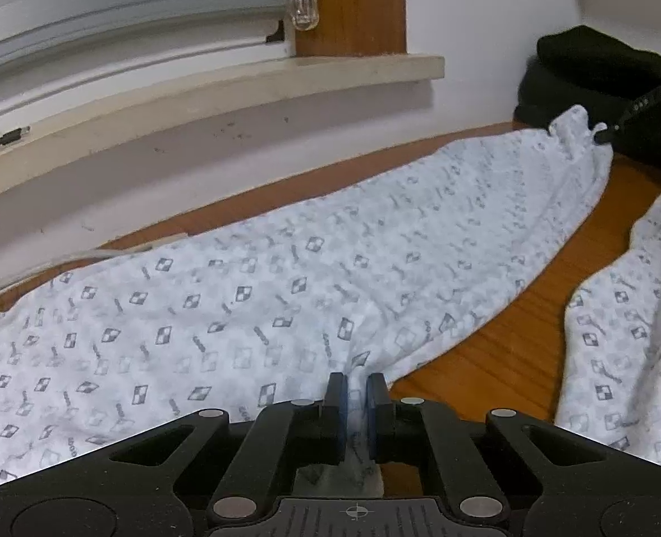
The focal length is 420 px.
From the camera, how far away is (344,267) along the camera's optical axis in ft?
0.86

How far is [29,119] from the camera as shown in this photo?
1.026 feet

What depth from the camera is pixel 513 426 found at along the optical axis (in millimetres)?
82

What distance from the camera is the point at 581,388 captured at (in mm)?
167

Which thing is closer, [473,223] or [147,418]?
[147,418]

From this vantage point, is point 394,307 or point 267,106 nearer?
point 394,307

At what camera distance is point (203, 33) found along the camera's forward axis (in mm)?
393

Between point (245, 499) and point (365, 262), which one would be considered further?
point (365, 262)

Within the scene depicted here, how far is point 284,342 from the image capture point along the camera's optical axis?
0.669 feet

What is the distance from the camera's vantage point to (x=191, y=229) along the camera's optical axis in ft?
1.12

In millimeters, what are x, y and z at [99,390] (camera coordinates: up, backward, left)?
(-59, -180, 114)

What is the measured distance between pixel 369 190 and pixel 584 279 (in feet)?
0.63

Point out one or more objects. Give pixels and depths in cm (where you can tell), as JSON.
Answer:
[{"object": "white patterned trousers", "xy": [248, 303], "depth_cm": 23.2}, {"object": "cable", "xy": [10, 138]}, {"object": "wooden table", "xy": [528, 325], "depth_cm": 22.1}, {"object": "window sill", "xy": [169, 106]}]

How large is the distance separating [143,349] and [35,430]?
0.240 ft

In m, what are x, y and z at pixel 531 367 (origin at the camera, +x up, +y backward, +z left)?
(-0.050, -0.194, -0.101)

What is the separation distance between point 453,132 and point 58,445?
0.57 m

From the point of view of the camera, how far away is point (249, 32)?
1.400ft

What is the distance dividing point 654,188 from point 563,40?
345 millimetres
